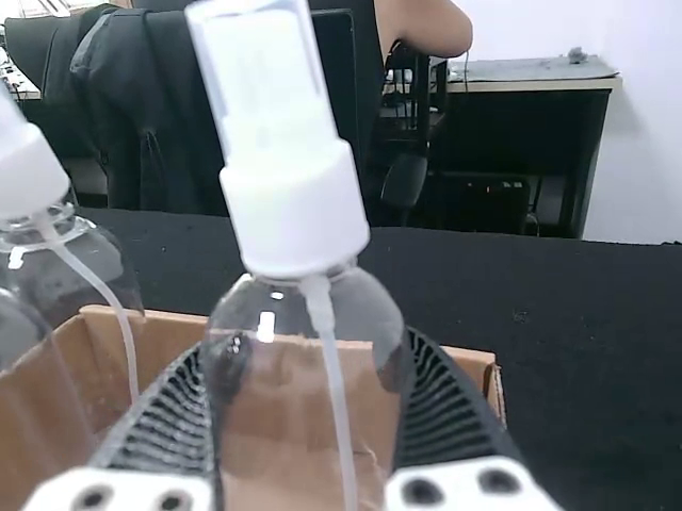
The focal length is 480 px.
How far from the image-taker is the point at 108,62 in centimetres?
57.0

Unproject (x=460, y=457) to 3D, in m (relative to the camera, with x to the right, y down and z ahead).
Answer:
(0.022, 0.036, 0.084)

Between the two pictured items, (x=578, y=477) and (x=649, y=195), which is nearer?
(x=578, y=477)

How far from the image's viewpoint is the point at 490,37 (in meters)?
1.652

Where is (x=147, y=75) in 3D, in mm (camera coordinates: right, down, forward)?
(-222, -207, 576)

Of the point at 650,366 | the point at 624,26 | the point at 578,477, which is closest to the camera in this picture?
the point at 578,477

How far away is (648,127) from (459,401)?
159.8 centimetres

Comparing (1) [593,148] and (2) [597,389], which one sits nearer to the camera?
(2) [597,389]

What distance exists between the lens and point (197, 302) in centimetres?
26.5

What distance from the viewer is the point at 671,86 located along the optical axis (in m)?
1.303

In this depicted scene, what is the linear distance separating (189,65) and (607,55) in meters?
1.328

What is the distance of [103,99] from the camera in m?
0.589

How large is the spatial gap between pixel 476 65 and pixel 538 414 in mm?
1682

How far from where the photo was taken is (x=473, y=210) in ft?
5.577

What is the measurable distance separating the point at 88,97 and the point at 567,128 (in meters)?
1.415

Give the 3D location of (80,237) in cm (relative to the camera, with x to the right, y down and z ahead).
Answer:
(-6.5, -0.3, 12.4)

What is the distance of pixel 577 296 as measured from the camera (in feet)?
0.841

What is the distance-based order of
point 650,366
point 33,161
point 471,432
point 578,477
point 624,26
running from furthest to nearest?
point 624,26
point 650,366
point 578,477
point 33,161
point 471,432

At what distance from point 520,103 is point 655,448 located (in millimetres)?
1525

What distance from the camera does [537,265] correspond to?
0.286m

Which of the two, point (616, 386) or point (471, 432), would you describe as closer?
point (471, 432)

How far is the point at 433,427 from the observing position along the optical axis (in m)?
0.092

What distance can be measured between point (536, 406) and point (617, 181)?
154.6cm
